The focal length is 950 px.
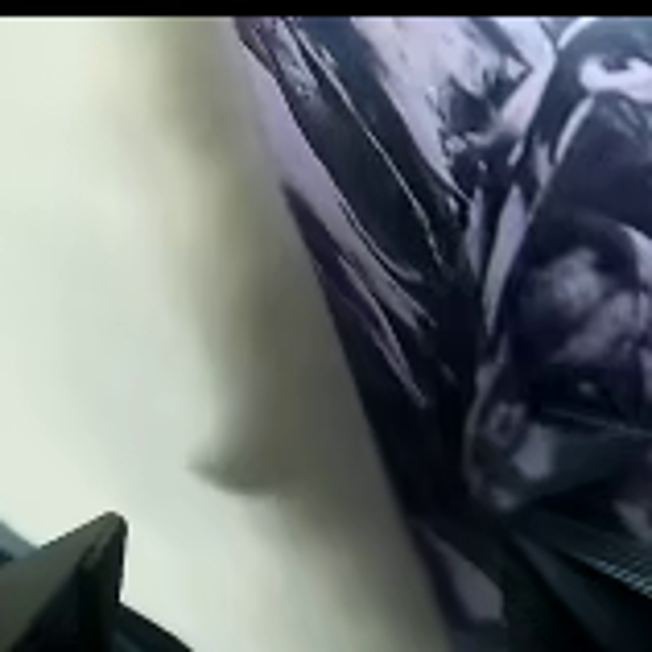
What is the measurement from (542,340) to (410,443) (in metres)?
0.052

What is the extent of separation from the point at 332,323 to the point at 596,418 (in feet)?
0.211

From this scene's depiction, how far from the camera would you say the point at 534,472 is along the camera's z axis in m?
0.175

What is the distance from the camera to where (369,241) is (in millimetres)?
180

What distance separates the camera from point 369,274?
0.184m

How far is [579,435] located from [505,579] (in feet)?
0.091

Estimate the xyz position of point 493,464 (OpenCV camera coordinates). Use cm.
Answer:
(3.2, 2.7, 18.3)

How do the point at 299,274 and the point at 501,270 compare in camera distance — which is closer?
the point at 501,270

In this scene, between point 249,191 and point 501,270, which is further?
point 249,191

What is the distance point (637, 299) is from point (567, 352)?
0.018 meters

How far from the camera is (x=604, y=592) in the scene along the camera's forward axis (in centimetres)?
13.2

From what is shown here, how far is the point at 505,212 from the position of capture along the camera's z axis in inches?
5.97

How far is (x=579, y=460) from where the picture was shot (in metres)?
0.165

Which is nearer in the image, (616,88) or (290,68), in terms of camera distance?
(616,88)

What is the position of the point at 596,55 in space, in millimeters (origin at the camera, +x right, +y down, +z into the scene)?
(35, -35, 129)

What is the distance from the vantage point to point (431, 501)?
0.205 m

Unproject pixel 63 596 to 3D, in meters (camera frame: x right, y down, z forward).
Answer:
(-0.037, 0.038, 0.130)

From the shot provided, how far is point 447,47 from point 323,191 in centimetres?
4.5

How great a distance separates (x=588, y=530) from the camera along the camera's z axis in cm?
17.1

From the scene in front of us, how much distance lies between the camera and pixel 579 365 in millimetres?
154

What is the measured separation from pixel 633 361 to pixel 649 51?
1.79 inches
